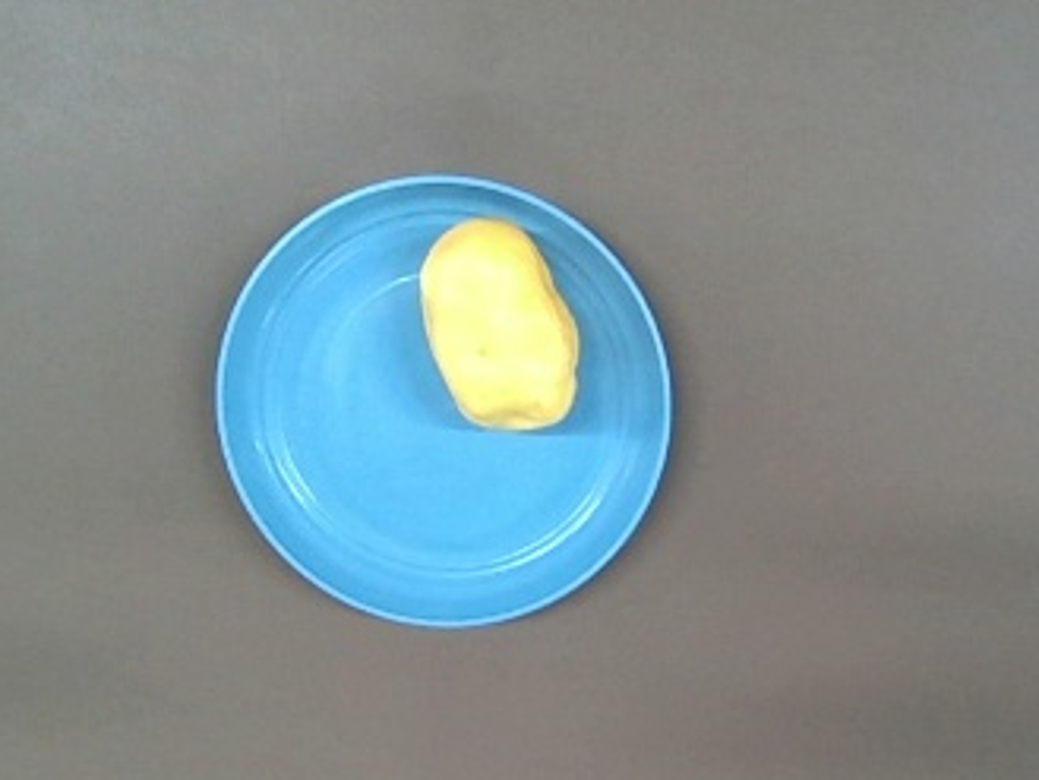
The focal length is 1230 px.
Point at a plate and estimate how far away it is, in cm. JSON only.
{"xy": [427, 519], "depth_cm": 56.3}
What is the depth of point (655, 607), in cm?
58.5
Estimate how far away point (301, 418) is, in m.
0.550
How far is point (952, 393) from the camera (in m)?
0.564
